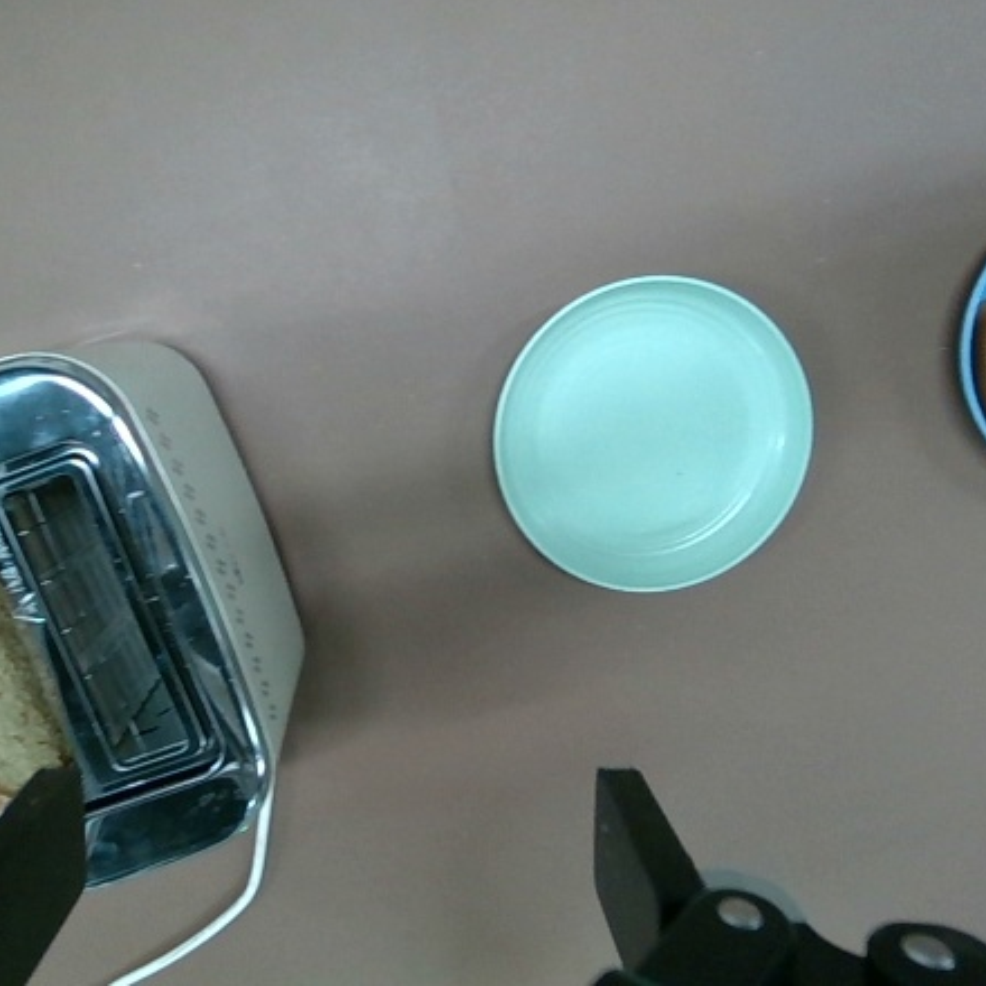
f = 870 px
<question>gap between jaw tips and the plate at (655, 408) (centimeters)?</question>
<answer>43.5cm</answer>
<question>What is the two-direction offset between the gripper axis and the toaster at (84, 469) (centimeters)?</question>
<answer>left by 12.5cm and up by 3.9cm</answer>
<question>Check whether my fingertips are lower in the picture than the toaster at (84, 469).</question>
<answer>yes</answer>
